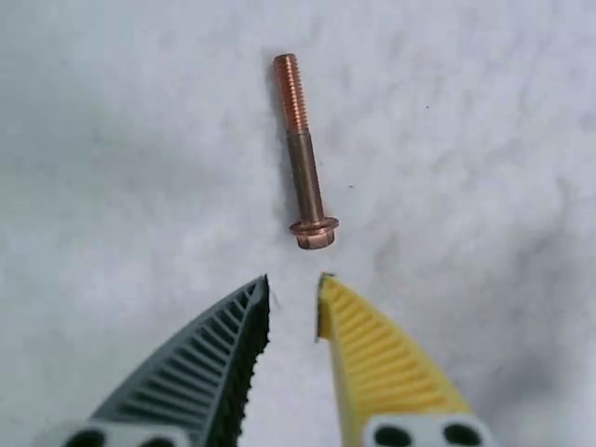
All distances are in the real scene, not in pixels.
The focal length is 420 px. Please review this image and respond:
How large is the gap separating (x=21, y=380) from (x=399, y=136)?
203 millimetres

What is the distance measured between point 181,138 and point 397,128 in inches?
3.42

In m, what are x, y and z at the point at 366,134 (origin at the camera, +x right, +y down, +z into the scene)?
(0.027, -0.036, 0.170)

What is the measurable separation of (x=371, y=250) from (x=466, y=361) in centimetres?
7.4

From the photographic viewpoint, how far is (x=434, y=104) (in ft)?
0.551

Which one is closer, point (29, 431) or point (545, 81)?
point (545, 81)

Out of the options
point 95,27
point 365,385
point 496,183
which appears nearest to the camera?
point 365,385

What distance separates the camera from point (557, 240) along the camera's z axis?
185 mm

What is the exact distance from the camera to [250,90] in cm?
16.5

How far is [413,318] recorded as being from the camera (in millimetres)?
193

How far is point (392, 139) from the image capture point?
17.1 centimetres

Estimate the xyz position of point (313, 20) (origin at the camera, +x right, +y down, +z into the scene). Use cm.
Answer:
(0.5, -7.6, 15.9)

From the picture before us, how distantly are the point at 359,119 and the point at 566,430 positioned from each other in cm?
19.2

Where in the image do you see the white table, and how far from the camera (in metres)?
(484,140), 0.172 metres

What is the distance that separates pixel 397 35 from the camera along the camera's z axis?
161 millimetres

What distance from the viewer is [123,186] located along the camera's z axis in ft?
0.566

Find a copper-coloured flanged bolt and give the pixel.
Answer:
(306, 150)

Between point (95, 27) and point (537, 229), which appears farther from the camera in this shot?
point (537, 229)

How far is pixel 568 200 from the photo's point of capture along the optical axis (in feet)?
0.593
